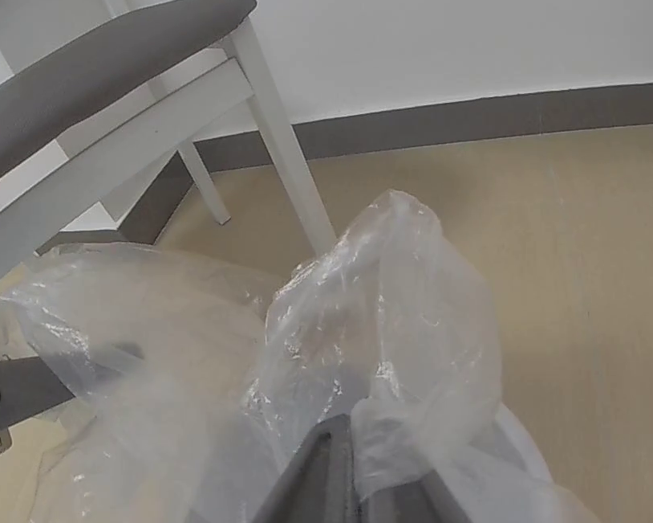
> Which of these is closer to the viewer: the point at (228, 14) or the point at (452, 57)?
[A] the point at (228, 14)
[B] the point at (452, 57)
A
> Give an estimate of the distance between the point at (341, 205) and the point at (586, 309).
[A] 142mm
[B] 255mm
[C] 818mm
[D] 456mm
D
> What's the depth of the point at (586, 309) in this frame?
[A] 751mm
[B] 482mm
B
